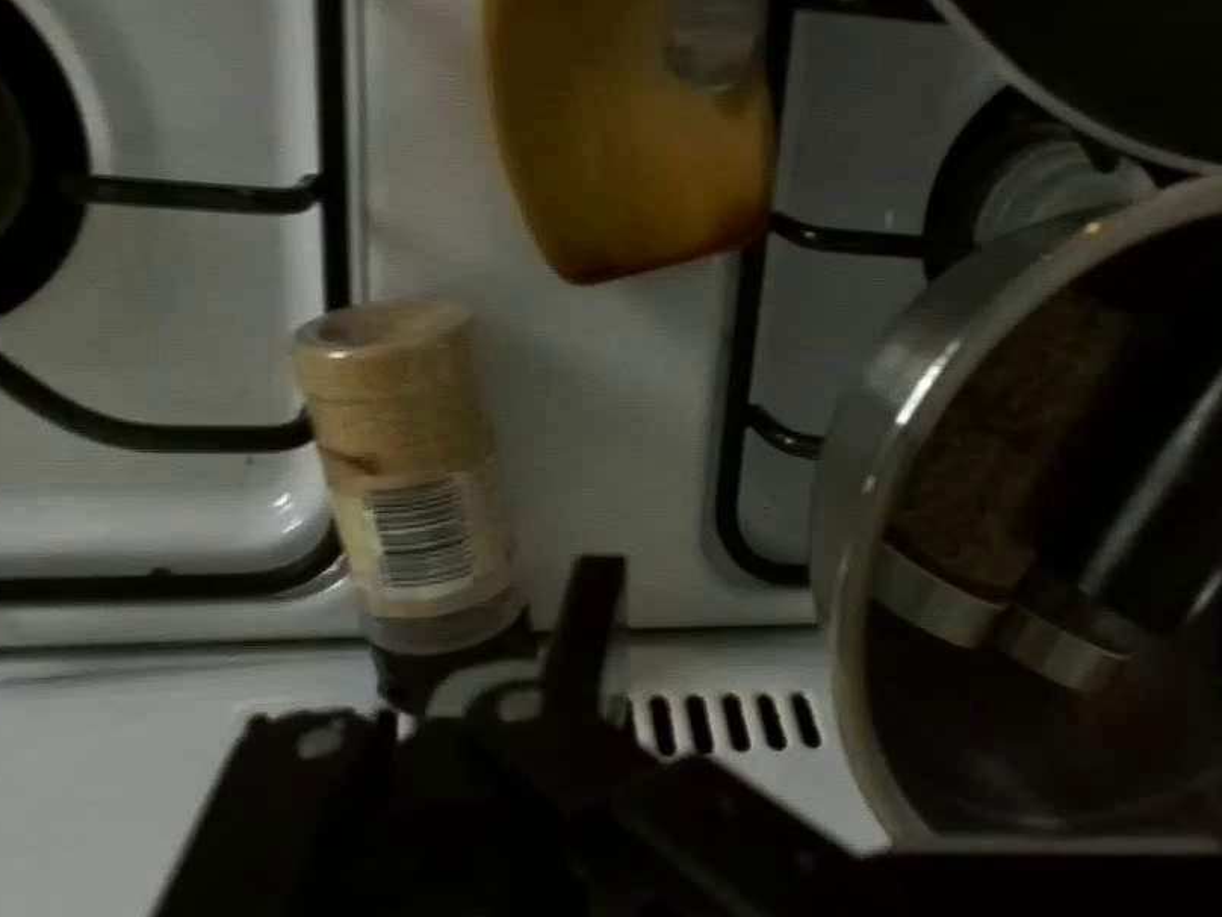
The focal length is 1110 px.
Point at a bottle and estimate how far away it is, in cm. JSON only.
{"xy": [418, 488], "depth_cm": 26.6}
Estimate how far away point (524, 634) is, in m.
0.30
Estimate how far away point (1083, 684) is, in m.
0.28
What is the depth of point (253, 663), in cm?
31.6
